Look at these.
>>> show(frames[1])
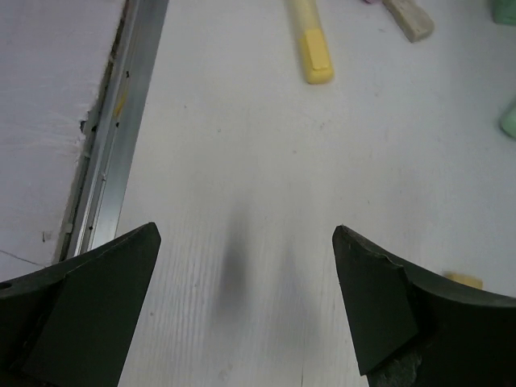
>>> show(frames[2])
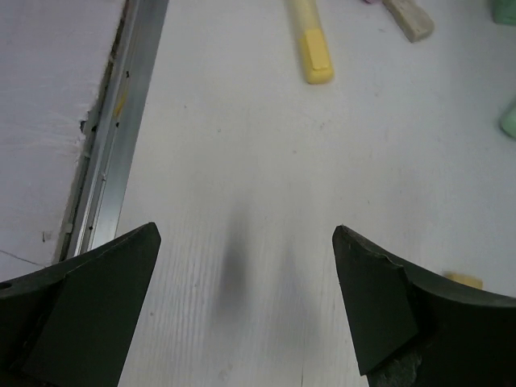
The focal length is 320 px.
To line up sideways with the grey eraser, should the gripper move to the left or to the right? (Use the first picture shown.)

Right

